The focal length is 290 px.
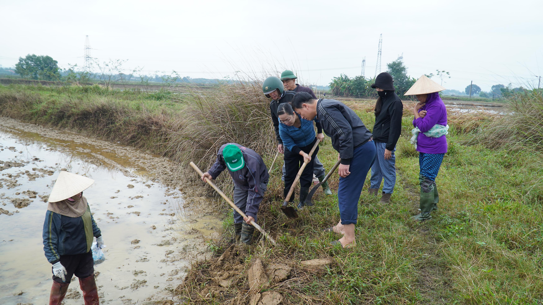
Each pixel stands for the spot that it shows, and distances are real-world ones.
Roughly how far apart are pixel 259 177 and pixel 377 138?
168cm

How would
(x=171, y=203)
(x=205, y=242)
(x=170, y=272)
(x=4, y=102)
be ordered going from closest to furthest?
(x=170, y=272) < (x=205, y=242) < (x=171, y=203) < (x=4, y=102)

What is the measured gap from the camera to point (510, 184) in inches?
156

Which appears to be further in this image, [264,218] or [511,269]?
[264,218]

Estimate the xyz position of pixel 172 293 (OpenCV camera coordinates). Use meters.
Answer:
(-1.01, 1.44, 2.90)

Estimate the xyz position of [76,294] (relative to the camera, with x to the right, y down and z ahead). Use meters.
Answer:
(-1.97, 1.44, 2.89)

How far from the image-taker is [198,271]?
303 centimetres

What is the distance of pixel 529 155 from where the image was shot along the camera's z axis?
4688mm

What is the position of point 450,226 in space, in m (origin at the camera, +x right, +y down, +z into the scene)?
(1.98, 0.82, 3.16)

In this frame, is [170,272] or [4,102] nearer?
[170,272]

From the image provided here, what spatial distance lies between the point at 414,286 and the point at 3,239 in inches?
194

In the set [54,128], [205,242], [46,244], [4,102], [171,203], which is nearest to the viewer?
[46,244]

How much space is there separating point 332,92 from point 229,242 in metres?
11.7

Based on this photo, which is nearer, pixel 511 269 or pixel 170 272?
pixel 511 269

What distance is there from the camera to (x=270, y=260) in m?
2.73

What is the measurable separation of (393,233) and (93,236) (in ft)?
9.54

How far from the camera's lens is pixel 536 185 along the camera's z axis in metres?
3.63

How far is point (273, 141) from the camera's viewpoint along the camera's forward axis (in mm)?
5262

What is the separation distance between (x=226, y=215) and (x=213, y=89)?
2.95 metres

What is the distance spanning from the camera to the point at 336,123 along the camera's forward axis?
2510 mm

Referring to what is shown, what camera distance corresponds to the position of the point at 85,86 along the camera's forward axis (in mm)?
13812

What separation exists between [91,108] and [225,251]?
966cm

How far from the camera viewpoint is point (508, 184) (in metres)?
3.97
